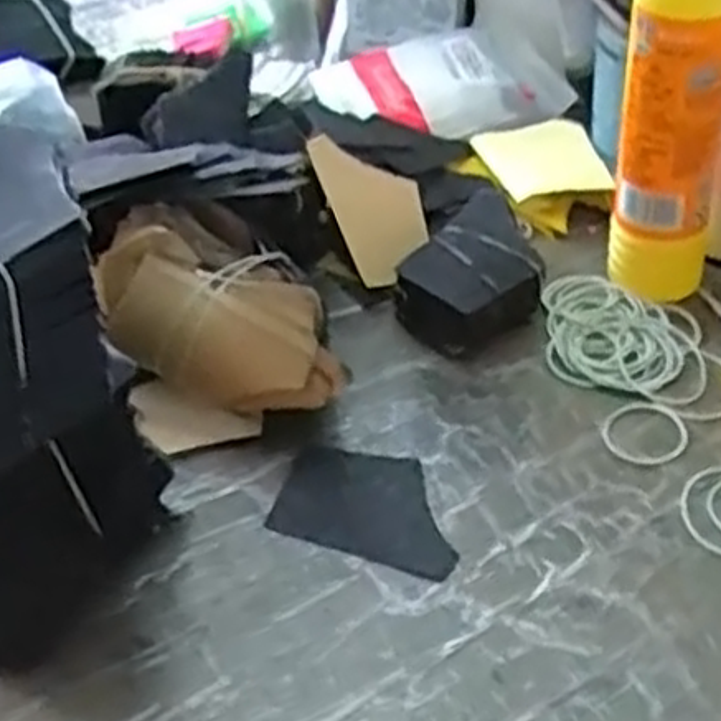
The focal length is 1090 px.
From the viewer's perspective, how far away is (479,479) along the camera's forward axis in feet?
1.726

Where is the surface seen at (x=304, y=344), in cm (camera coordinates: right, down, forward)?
(-2.6, -0.8, 51.4)

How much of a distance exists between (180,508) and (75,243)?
191mm

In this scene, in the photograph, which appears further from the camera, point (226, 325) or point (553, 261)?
point (553, 261)

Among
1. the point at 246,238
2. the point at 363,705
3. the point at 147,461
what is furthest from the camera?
the point at 246,238

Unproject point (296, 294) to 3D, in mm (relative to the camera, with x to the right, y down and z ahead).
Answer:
(-30, -31, 512)

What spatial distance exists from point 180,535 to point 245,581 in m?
0.041

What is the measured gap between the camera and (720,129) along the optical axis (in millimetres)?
544

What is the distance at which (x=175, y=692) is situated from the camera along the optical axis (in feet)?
1.488

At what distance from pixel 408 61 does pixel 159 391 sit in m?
0.311

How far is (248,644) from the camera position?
1.547ft

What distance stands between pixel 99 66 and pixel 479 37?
27.4cm

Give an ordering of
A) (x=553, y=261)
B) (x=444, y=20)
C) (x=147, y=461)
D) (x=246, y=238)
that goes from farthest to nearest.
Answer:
1. (x=444, y=20)
2. (x=553, y=261)
3. (x=246, y=238)
4. (x=147, y=461)

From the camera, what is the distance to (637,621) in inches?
18.07

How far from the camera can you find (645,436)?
1.743 ft

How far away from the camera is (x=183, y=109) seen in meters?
0.636

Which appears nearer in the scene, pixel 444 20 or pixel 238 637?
pixel 238 637

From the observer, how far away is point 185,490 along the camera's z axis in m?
0.534

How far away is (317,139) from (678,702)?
1.139ft

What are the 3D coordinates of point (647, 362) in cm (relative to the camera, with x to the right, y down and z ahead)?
(15.2, 0.1, 56.8)

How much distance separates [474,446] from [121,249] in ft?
0.637

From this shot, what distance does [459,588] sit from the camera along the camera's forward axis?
0.479 meters
